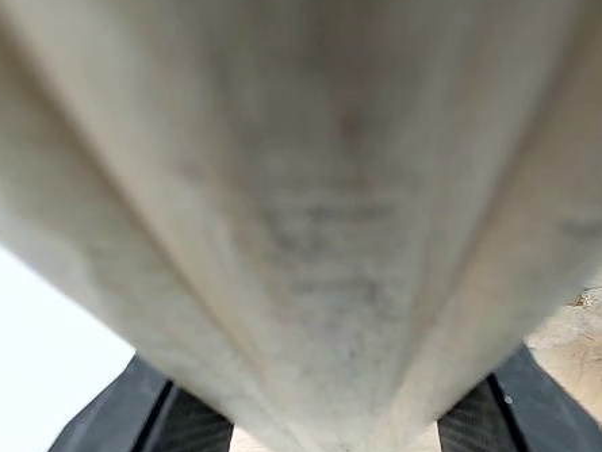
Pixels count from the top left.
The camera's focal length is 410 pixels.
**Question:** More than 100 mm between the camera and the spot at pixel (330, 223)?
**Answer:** no

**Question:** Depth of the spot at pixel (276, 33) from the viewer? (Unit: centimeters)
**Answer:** 3.3 cm

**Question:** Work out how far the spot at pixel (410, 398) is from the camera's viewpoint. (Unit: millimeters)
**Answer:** 63 mm

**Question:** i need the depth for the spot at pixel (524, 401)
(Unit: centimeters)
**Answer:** 5.4 cm

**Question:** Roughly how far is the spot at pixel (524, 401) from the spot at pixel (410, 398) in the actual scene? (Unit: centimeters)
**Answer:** 1.7 cm

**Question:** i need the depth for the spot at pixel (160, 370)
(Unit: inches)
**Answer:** 2.5 in

